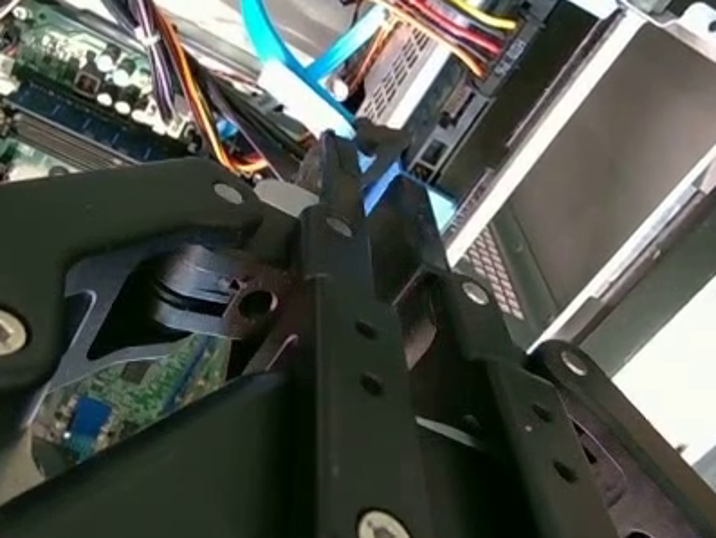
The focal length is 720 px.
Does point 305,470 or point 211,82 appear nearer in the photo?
point 305,470

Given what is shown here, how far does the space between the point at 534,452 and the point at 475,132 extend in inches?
5.64

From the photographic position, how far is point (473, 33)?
0.626ft

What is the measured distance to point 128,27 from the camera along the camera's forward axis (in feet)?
0.90

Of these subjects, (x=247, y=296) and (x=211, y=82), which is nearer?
(x=247, y=296)

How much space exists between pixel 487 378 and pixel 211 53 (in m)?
0.29

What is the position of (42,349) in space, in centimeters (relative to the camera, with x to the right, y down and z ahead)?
(-3.1, 0.8, 6.9)

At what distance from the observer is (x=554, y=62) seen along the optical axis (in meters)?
0.20

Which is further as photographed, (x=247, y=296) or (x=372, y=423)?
(x=247, y=296)

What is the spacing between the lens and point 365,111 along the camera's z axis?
262 mm

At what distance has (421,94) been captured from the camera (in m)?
0.21

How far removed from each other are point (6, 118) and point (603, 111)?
10.76 inches

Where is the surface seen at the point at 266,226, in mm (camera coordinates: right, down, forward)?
(-15, -7, 114)

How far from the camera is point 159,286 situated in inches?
4.12

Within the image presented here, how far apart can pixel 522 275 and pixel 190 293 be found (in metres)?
0.22

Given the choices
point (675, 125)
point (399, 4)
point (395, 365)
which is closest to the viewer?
point (395, 365)

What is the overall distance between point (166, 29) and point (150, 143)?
0.259ft

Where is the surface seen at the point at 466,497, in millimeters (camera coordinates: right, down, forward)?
(13, 27, 85)

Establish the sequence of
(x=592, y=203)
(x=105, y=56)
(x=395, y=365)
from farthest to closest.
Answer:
1. (x=105, y=56)
2. (x=592, y=203)
3. (x=395, y=365)

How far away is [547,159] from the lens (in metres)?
0.34

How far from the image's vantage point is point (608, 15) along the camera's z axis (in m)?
0.19

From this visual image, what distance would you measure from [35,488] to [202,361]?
358 millimetres

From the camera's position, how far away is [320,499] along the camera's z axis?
0.216 ft
